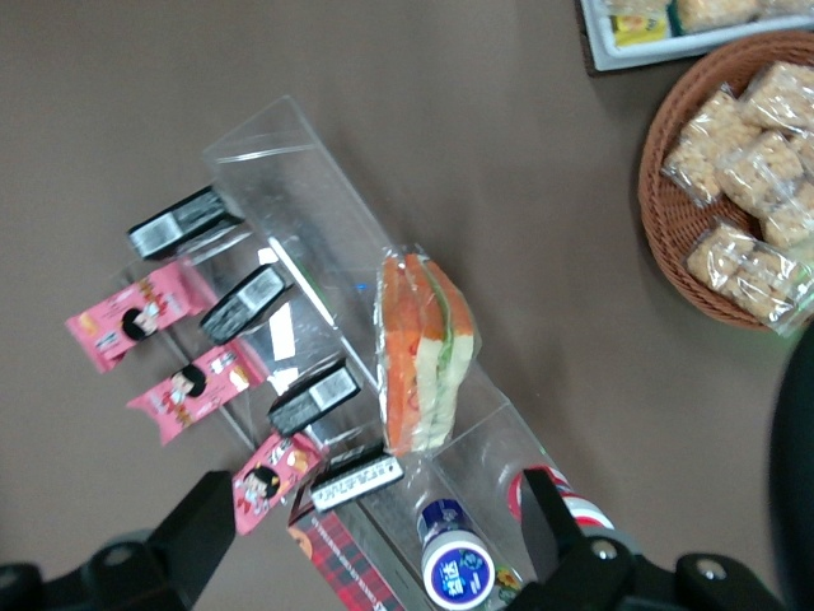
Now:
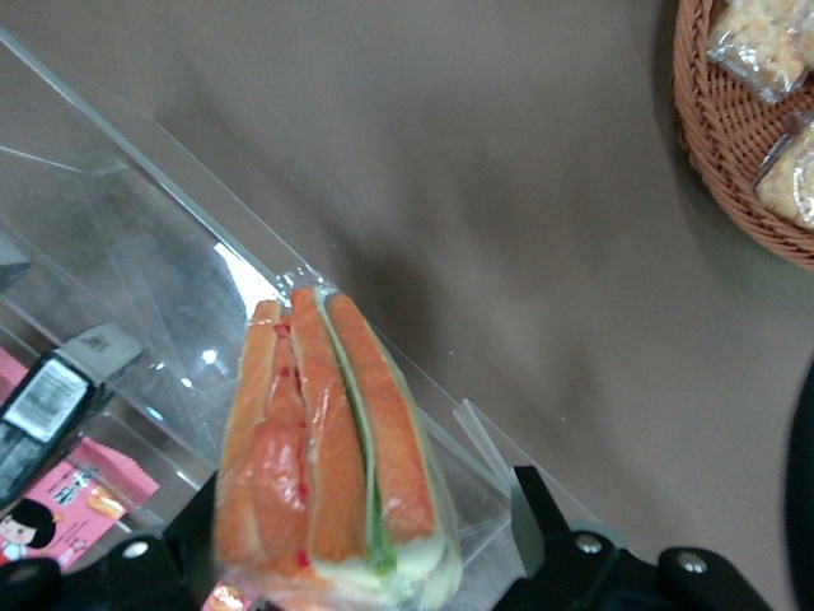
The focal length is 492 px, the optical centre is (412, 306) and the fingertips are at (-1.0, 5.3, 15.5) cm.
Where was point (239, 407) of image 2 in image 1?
[387, 293]
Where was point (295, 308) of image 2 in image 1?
[408, 262]
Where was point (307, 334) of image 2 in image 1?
[415, 272]
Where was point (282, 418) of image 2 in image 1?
[407, 299]
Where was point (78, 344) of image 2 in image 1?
[281, 261]
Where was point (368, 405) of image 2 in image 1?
[447, 298]
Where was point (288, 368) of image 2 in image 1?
[405, 284]
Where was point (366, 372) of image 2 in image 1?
[446, 288]
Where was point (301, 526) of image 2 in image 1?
[420, 327]
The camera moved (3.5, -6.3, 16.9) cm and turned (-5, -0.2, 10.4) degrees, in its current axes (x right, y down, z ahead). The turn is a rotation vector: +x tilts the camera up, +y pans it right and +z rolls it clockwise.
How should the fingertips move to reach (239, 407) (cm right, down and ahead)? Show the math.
Match in image 1: (387, 293)
Lens distortion: small
Corrected for the turn = (387, 293) rotated by (5, 0.2, -10.4) degrees = (383, 255)
Shift in y = 255 - 407 = -152 px
Pixels from centre = 255 - 306 = -51 px
Depth = (focal length · move down - pixels from centre · move ahead) / shift = (492 · (-6.3) - (-51) · 16.9) / (-152) = (-3099.6 - (-861.9)) / (-152) = -2237.7 / (-152) = 14.7 cm
Right of the camera = (x - centre x) · depth / focal length = (239 - 412) · 14.7 / 492 = -5.2 cm
Down from the camera = (y - centre y) · depth / focal length = (407 - 306) · 14.7 / 492 = 3.0 cm
From the fingertips = (right, down, depth) - fingertips = (-5.2, 3.0, 14.7) - (-1.0, 5.3, 15.5) = (-4.2, -2.3, -0.8) cm
Between the fingers? no
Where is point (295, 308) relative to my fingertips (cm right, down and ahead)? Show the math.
Match in image 1: (408, 262)
Lens distortion: small
Corrected for the turn = (408, 262) rotated by (5, 0.2, -10.4) degrees = (398, 220)
Shift in x = 398 - 295 = 103 px
Pixels from centre = 398 - 412 = -14 px
Depth = (focal length · move right - pixels from centre · move ahead) / shift = (492 · 3.5 - (-14) · 16.9) / 103 = (1722 - (-236.6)) / 103 = 1958.6 / 103 = 19.0 cm
Right of the camera = (x - centre x) · depth / focal length = (295 - 412) · 19.0 / 492 = -4.5 cm
Down from the camera = (y - centre y) · depth / focal length = (308 - 306) · 19.0 / 492 = 0.1 cm
From the fingertips = (right, down, depth) - fingertips = (-4.5, 0.1, 19.0) - (-1.0, 5.3, 15.5) = (-3.5, -5.2, 3.5) cm
Between the fingers? no
